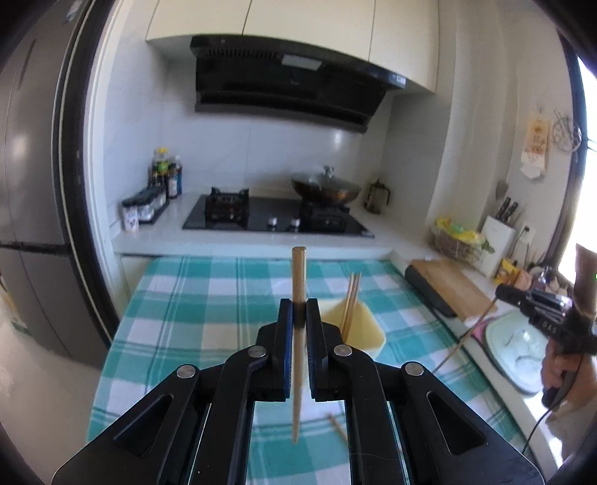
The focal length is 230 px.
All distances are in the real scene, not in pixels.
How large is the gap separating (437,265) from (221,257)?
30.10 inches

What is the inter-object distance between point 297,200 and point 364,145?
1.715 feet

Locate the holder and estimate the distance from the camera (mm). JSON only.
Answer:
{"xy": [360, 321], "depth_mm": 415}

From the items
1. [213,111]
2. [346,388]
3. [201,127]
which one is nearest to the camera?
[346,388]

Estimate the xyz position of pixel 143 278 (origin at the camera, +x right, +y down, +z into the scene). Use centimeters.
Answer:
(-44.4, 9.0, 55.7)

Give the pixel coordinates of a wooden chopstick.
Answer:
(298, 276)

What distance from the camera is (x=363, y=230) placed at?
3.168 ft

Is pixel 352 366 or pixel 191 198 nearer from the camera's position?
pixel 352 366

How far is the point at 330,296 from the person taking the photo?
63.5 cm

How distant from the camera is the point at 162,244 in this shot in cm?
64.9

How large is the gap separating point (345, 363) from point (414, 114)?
127.6 cm

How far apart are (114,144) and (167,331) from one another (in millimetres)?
616

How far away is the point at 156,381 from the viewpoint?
31.3cm

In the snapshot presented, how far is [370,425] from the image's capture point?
0.040 m

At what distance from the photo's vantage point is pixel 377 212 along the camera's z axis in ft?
4.182

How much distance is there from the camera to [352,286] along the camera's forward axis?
0.443m

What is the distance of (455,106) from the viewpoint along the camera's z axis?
69.4 centimetres

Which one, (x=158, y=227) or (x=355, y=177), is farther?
(x=355, y=177)

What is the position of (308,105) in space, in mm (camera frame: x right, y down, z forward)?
(56, -676, 949)

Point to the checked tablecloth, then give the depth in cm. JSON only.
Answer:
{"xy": [208, 306], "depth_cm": 52.6}
